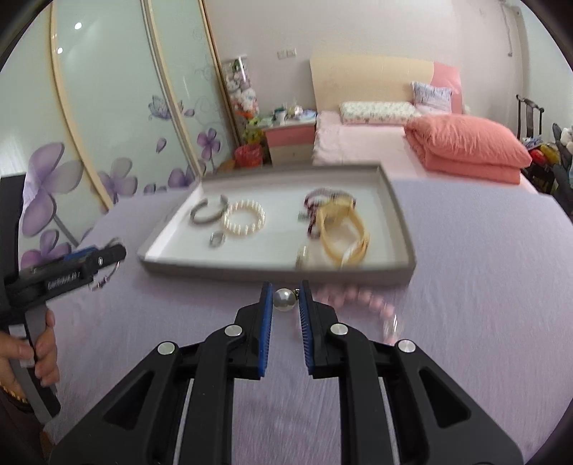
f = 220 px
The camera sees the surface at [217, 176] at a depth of 38.6 cm.
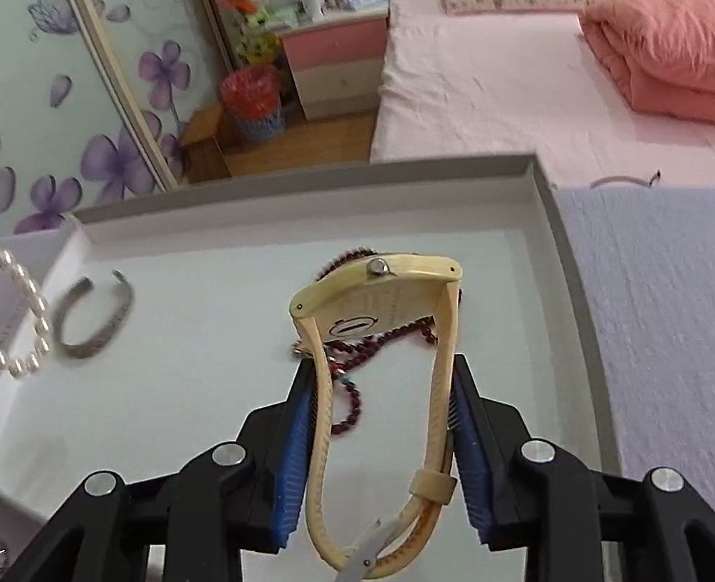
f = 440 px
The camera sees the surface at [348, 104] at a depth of 177.0 cm.
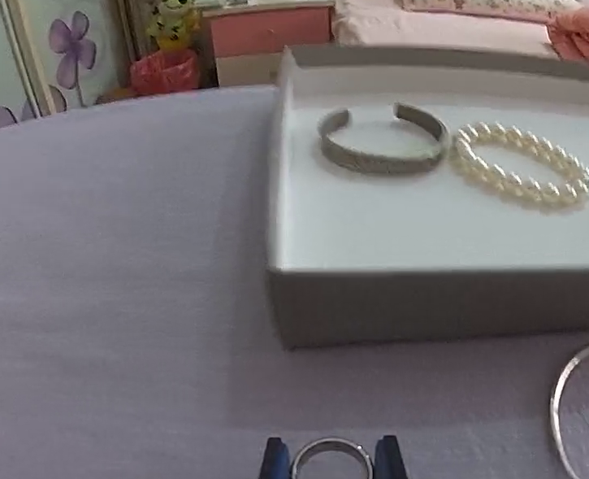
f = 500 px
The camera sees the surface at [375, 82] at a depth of 30.6 cm.
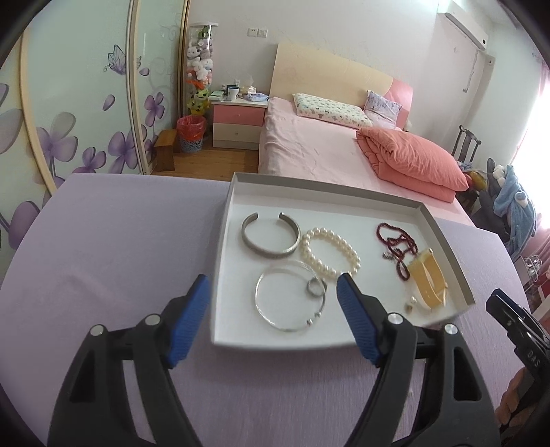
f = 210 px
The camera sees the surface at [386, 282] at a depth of 22.3 cm.
